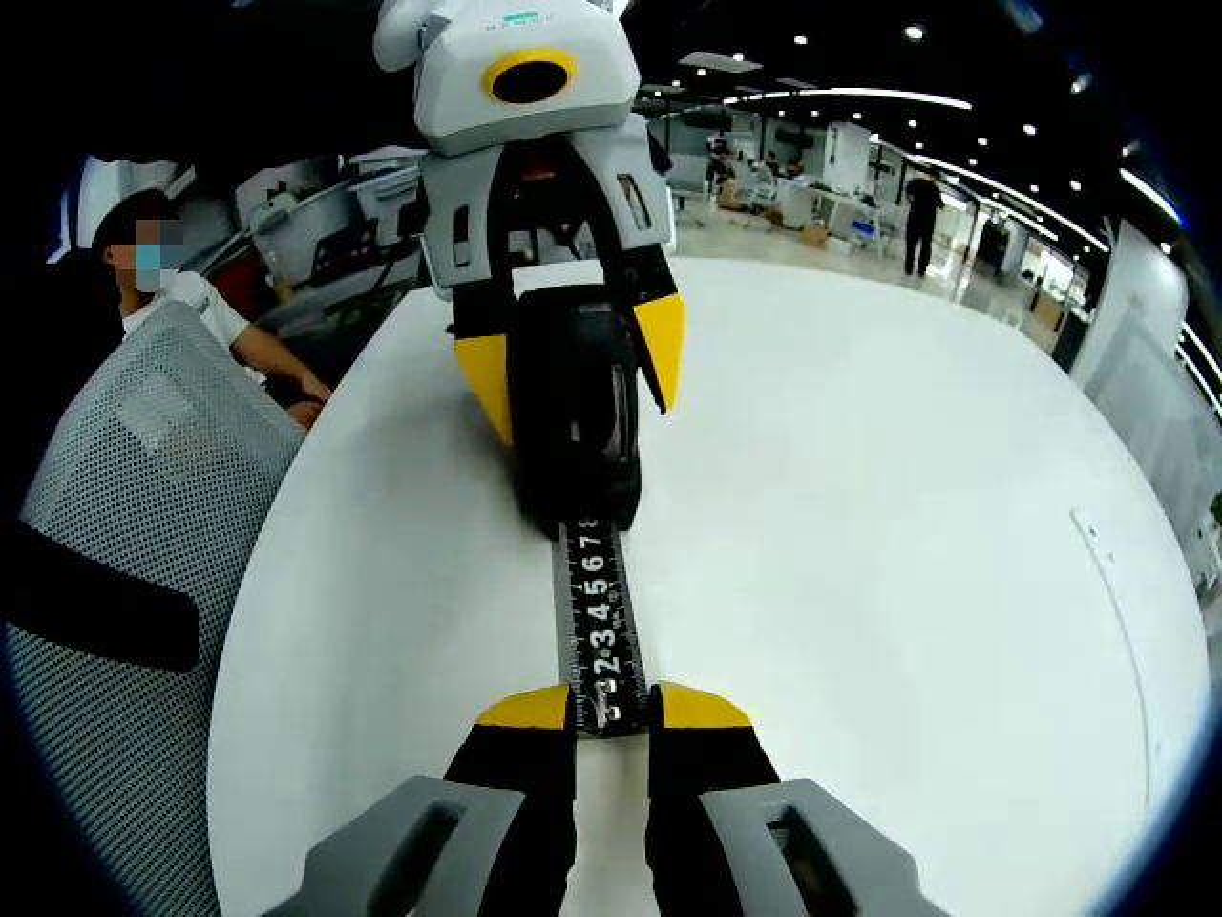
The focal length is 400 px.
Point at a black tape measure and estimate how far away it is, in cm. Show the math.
Position in the image: (600, 648)
Opposite edges: (562, 633), (632, 620)
Apparent size = √((632 - 562)² + (633 - 620)²) = 71 px
True size ≈ 2.4 cm
Depth = focal length × true size / apparent size = 400 × 2.4 / 71 = 13.5 cm
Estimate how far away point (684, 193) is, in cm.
309.1
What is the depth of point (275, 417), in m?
0.22
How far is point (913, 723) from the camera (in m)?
0.11
